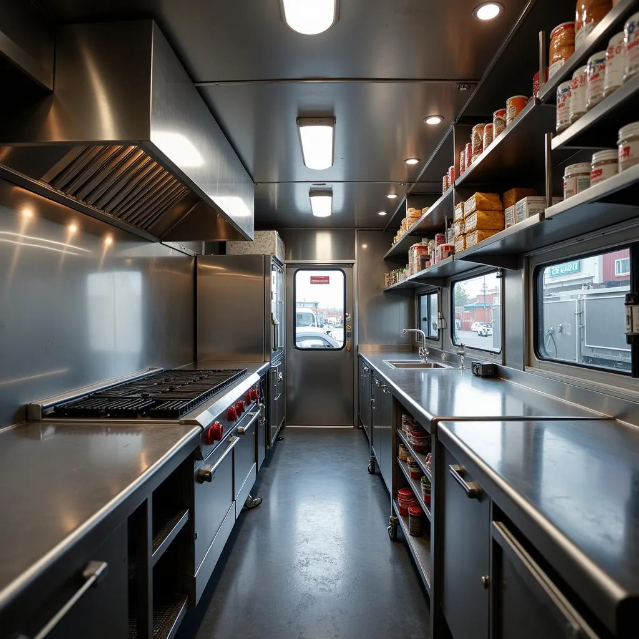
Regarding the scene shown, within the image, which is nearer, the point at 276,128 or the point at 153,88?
the point at 153,88

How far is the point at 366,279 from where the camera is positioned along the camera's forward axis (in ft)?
16.7

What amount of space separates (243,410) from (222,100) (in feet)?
5.71

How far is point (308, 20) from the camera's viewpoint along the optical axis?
1543 mm

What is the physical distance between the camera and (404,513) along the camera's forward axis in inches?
93.1

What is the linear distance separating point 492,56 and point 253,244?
2873 mm

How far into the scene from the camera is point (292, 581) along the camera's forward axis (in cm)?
207

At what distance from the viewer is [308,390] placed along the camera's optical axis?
5.12 m

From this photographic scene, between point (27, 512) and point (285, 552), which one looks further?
point (285, 552)

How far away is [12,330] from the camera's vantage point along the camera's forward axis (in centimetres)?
155

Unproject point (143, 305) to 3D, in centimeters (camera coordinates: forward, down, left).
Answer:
(271, -9, 117)

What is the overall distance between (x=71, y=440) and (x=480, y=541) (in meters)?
1.33

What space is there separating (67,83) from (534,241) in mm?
2044

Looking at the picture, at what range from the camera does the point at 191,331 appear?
12.2 feet

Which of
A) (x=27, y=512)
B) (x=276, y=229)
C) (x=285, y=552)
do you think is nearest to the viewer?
(x=27, y=512)

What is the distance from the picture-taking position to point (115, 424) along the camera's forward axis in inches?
61.7

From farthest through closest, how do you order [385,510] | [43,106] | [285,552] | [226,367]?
[226,367] > [385,510] > [285,552] > [43,106]

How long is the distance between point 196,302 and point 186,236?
102cm

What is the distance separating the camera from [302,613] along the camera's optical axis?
1850 mm

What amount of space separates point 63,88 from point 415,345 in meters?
4.26

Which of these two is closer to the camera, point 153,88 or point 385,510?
point 153,88

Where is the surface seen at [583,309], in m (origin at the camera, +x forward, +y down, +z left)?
(1.87, -0.05, -1.21)

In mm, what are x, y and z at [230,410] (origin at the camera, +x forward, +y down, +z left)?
(2111, 470, 460)
